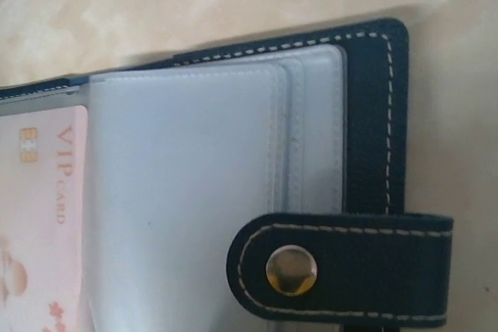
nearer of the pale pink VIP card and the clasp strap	the clasp strap
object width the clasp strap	2.2 centimeters
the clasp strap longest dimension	4.5 centimeters
